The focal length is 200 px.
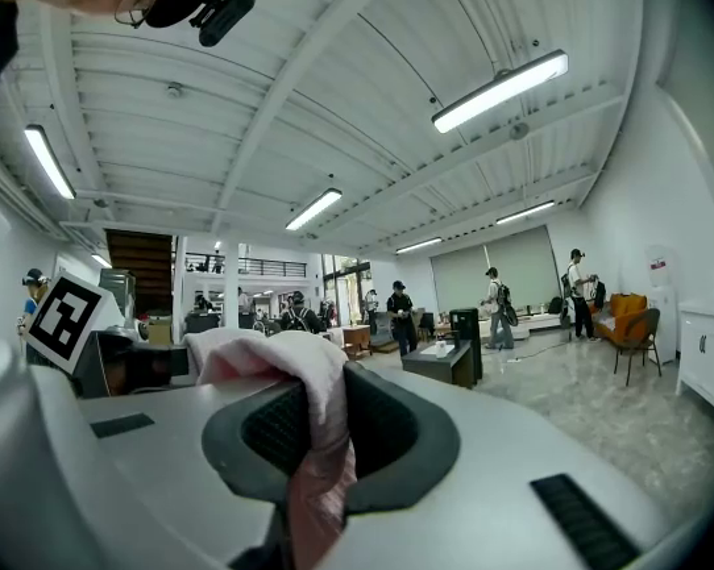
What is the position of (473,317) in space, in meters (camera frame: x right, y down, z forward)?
(1.581, 0.465, 2.563)

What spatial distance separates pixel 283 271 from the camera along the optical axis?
14.206ft

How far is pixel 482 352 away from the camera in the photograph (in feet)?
12.262

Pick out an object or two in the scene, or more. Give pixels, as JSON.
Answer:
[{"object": "cloth", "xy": [315, 441]}]

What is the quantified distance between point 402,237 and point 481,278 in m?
2.144

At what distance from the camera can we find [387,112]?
1420 millimetres

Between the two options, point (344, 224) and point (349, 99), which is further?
point (344, 224)

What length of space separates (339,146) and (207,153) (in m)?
1.431

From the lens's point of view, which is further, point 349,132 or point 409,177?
point 409,177

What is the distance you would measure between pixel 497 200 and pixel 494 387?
120.29 inches

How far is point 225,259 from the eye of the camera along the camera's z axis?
3104 millimetres

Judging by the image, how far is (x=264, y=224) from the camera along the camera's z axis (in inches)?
132.93

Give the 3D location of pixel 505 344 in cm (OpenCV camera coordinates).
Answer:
(299.7, 123.8, 359.2)

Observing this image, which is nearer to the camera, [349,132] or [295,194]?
[349,132]

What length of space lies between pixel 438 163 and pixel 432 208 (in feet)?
4.738

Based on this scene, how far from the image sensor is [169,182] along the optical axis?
1706 mm

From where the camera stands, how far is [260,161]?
5.929 feet

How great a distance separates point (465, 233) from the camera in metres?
4.389
